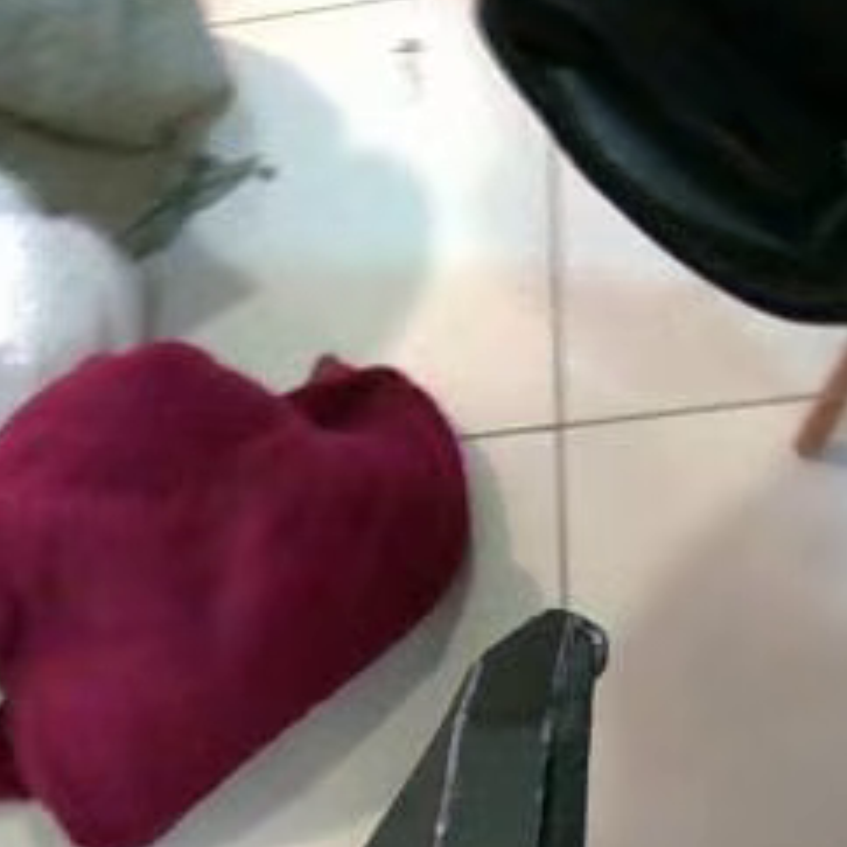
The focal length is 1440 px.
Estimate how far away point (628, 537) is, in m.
0.99
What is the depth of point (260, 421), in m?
0.88
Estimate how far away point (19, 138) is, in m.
1.04
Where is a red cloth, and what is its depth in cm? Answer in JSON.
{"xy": [183, 547], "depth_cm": 84.3}
